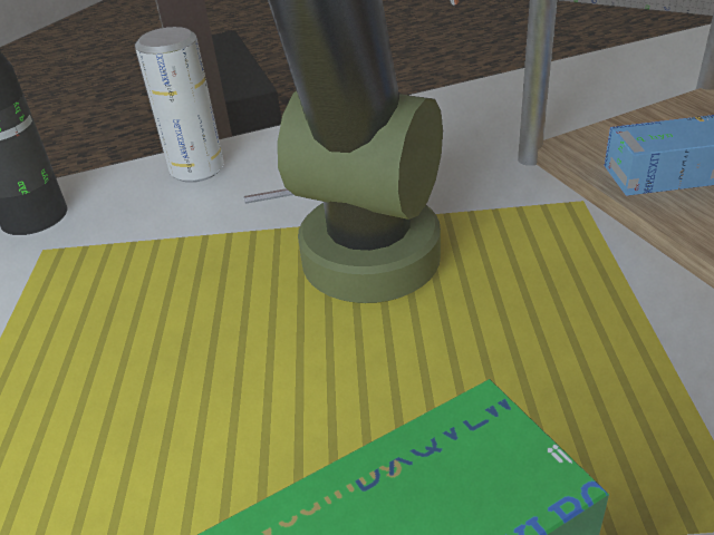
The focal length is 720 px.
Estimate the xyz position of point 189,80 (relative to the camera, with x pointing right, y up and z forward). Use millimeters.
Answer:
(-146, 163, 628)

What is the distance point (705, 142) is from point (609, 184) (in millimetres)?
78

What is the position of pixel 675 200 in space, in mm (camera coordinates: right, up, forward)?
(256, 54, 581)

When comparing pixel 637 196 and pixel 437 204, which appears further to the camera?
pixel 437 204

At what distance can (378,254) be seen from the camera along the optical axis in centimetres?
52.2

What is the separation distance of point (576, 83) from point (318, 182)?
0.429 metres

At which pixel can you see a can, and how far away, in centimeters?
(181,103), 63.6 centimeters

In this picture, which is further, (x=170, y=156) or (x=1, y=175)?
(x=170, y=156)

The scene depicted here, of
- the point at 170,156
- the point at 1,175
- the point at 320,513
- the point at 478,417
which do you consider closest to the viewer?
the point at 320,513

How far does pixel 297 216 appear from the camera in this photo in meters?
0.631

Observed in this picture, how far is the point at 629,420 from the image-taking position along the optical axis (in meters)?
0.434

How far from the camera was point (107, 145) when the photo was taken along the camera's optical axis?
2.459 m

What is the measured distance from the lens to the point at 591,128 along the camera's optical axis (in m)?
0.681

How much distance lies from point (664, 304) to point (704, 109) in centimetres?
28.0

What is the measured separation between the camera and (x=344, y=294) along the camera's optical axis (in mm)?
529

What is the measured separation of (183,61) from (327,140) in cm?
21.9

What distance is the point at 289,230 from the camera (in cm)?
61.5

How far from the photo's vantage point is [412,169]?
1.578 ft
